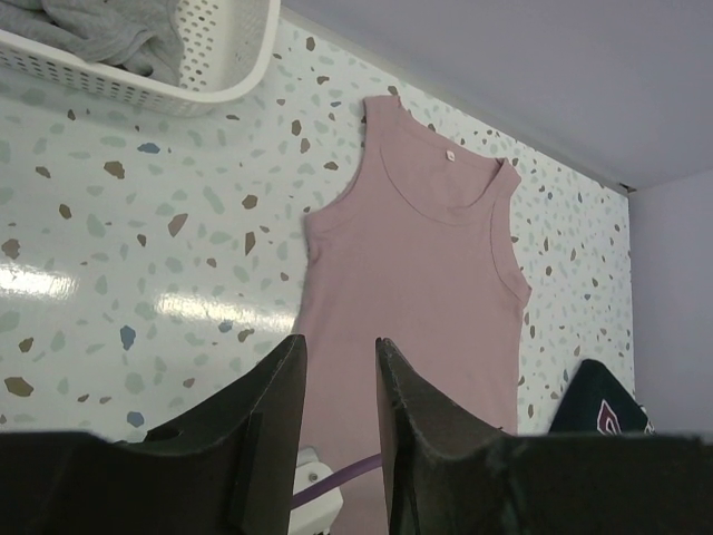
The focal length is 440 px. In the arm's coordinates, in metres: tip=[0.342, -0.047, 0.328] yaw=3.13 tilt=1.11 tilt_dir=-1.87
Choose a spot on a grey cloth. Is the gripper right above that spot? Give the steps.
Grey cloth: at (132, 33)
Spot straight below the gripper: (187, 351)
Error right in the image ≈ -0.077 m
Error up in the image ≈ 0.253 m
Image right, in the arm's axes = (cos(yaw), sin(yaw)) = (cos(3.13), sin(3.13)) = (-1.000, 0.012)
Image up, in the arm's axes = (-sin(yaw), cos(yaw)) = (-0.012, -1.000)
Move = error right × image right + error up × image up = -0.077 × (-1.000, 0.012) + 0.253 × (-0.012, -1.000) = (0.074, -0.254) m
Target = tip + move = (0.342, -0.047) + (0.074, -0.254) = (0.416, -0.301) m
Distance to move = √(0.074² + (-0.254)²) = 0.265 m
Lined up (within 0.02 m)? 0.265 ≥ 0.02, so no
